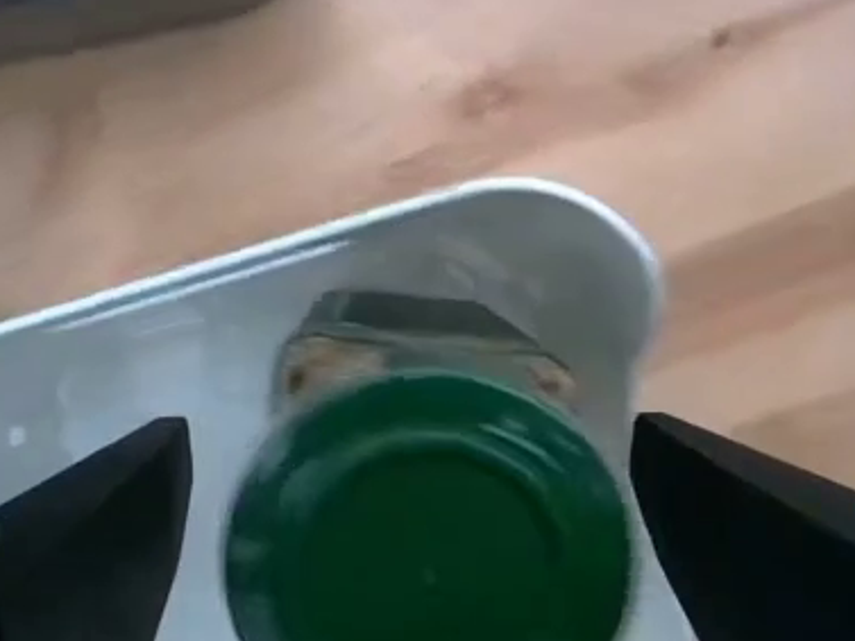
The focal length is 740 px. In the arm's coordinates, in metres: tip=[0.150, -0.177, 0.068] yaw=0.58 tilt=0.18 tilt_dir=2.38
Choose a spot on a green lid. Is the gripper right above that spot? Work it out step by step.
Green lid: pixel (429, 553)
Where the gripper would land: (404, 448)
Error right in the picture ≈ 0.001 m
Error up in the picture ≈ -0.002 m
Picture right, in the arm's axes = (cos(yaw), sin(yaw)) = (cos(0.58), sin(0.58)) = (0.836, 0.548)
Picture up, in the arm's axes = (-sin(yaw), cos(yaw)) = (-0.548, 0.836)
Move = error right × picture right + error up × picture up = 0.001 × (0.836, 0.548) + (-0.002) × (-0.548, 0.836) = (0.002, -0.001) m
Target = tip + move = (0.150, -0.177) + (0.002, -0.001) = (0.152, -0.178) m
Distance to move = √(0.002² + (-0.001)²) = 0.002 m
Lined up (within 0.02 m)? 0.002 < 0.02, so yes
